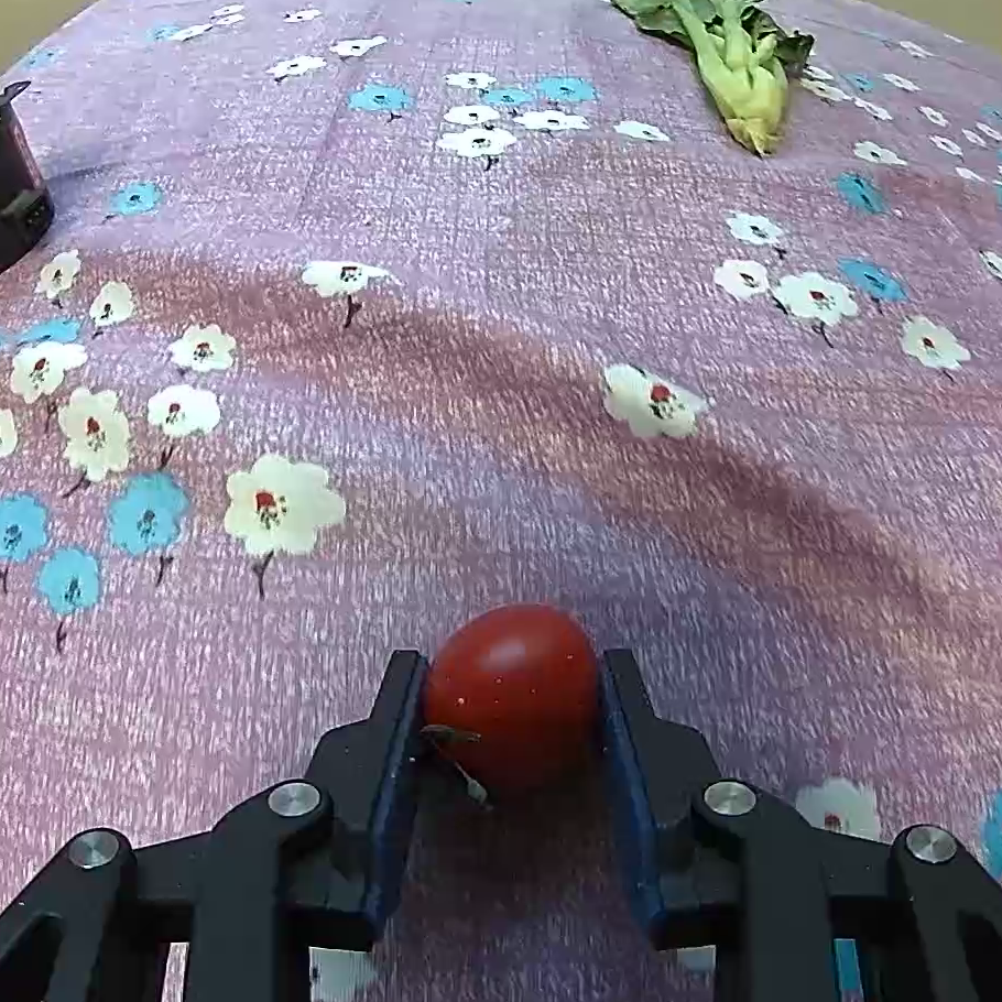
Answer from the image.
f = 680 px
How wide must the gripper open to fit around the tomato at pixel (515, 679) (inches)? 1.1 in
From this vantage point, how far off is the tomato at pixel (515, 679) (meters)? 0.103 m
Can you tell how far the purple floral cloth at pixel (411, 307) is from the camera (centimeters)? 15.4 cm
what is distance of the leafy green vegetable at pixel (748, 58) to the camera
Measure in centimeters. 23.7 cm
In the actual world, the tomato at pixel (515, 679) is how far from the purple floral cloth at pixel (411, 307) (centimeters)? 9.2 cm
